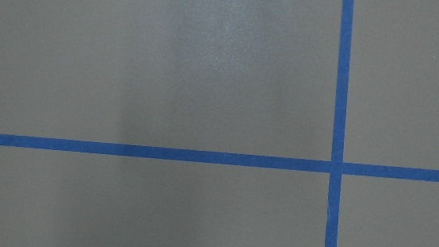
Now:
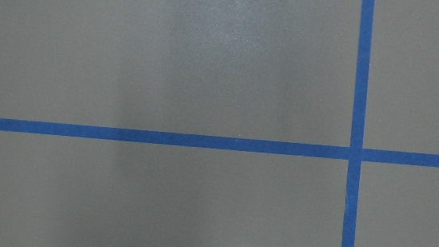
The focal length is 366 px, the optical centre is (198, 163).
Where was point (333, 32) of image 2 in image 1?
[314, 55]
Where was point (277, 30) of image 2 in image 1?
[263, 53]
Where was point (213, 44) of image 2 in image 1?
[204, 66]
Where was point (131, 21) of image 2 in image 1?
[127, 45]
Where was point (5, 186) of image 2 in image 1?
[7, 197]
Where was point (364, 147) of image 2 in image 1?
[344, 161]
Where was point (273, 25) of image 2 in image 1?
[259, 49]
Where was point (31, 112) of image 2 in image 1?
[33, 128]
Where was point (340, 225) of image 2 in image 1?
[322, 234]
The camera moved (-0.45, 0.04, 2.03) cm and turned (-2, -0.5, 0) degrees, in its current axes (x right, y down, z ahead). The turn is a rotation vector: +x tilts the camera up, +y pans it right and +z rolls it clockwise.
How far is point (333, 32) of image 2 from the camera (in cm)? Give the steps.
In image 1: (314, 55)
Lens distortion: small
Corrected for the turn = (314, 55) rotated by (2, 0.5, 0) degrees = (319, 41)
Disparity in x = 319 − 333 = -14 px
Pixels from centre = 319 − 198 = 121 px
Depth = (focal length × move right − pixels from centre × move ahead) / disparity = (366 × (-0.45) − 121 × 2.03) / (-14) = (-164.7 − 245.63) / (-14) = -410.33 / (-14) = 29.3 cm
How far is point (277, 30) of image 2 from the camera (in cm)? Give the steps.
In image 1: (263, 53)
Lens distortion: small
Corrected for the turn = (263, 53) rotated by (2, 0.5, 0) degrees = (267, 39)
Disparity in x = 267 − 277 = -10 px
Pixels from centre = 267 − 198 = 69 px
Depth = (focal length × move right − pixels from centre × move ahead) / disparity = (366 × (-0.45) − 69 × 2.03) / (-10) = (-164.7 − 140.07) / (-10) = -304.77 / (-10) = 30.5 cm
